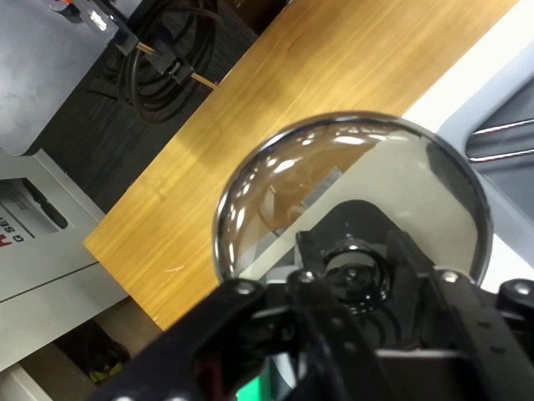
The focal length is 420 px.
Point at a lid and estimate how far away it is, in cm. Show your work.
Pixel: (354, 178)
Opposite edges: (343, 296), (371, 112)
Span in pixels = √((371 - 343)² + (296 - 112)²) = 186 px
True span ≈ 8.1 cm
Depth = focal length × true span / span in pixels = 420 × 8.1 / 186 = 18.3 cm
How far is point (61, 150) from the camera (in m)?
1.24
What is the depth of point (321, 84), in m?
0.74
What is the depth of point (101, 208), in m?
1.26
